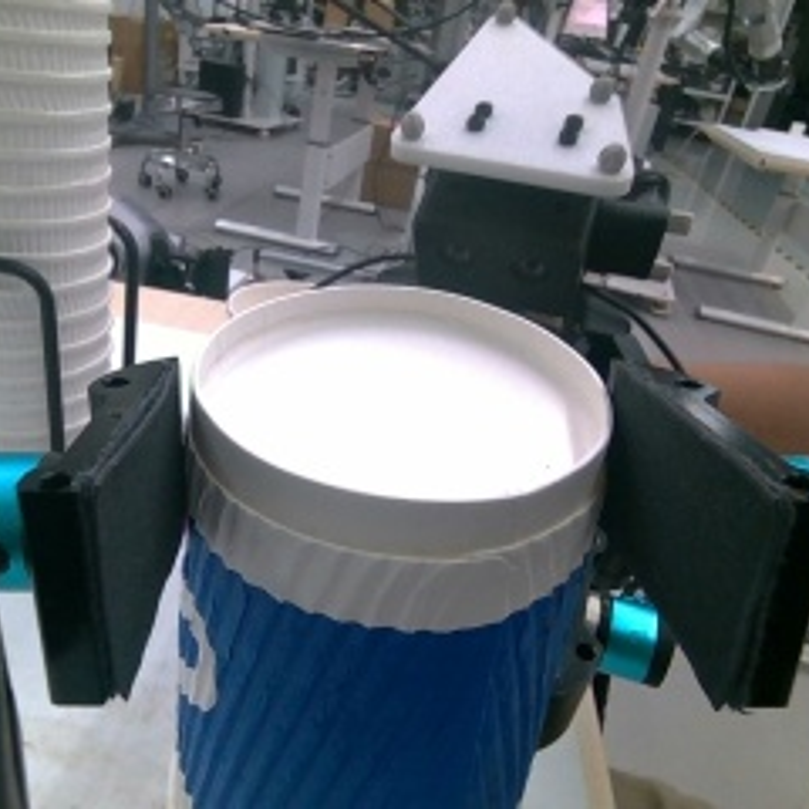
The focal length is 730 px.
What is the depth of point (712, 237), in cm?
402.2
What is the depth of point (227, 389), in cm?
9.7
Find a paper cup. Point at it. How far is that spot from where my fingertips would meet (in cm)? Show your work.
Where the fingertips would meet: pixel (389, 451), depth ≈ 11.4 cm
Paper cup: pixel (399, 429), depth ≈ 9.4 cm
Forward = object depth − fingertip depth = 9.4 − 11.4 = -2.0 cm
Right of the fingertips ≈ 0.0 cm
Down from the fingertips ≈ -0.4 cm
Straight-line distance = √(forward² + right² + down²) = √((-2.0)² + 0.0² + (-0.4)²) = 2.0 cm
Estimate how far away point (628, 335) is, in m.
0.19
